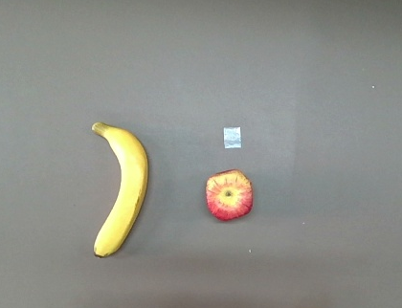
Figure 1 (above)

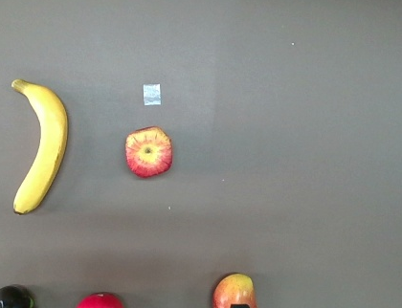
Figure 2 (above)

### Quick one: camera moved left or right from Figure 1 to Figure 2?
right

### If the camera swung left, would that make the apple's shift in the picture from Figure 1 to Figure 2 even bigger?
no

